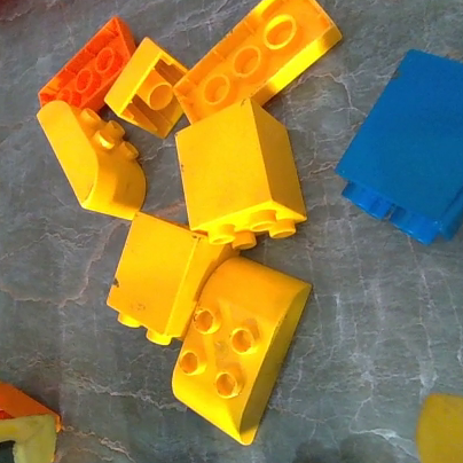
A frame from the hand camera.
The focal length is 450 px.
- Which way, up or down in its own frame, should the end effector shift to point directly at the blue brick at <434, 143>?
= up
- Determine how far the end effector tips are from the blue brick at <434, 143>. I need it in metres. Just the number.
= 0.090
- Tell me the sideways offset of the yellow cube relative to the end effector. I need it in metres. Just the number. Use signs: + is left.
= -0.015
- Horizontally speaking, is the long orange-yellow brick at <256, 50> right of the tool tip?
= yes
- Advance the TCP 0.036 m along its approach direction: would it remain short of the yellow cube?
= yes
